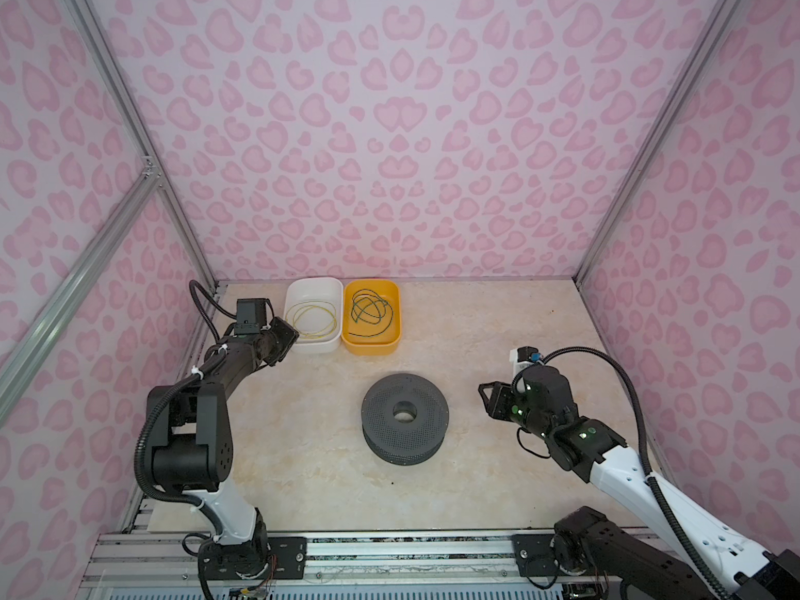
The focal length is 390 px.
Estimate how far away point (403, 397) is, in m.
0.90
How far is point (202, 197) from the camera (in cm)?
103.4
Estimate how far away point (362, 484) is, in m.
0.84
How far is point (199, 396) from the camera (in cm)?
49.4
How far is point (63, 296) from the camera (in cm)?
66.8
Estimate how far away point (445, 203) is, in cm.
106.3
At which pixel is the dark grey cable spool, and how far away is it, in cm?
(393, 441), 83.1 cm
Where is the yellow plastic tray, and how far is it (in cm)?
(372, 309), 115.2 cm
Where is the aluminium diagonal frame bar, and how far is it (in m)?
(137, 194), 0.865 m
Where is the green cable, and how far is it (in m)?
(372, 315), 1.090 m
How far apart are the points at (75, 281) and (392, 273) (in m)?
0.82
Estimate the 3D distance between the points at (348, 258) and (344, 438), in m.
0.56
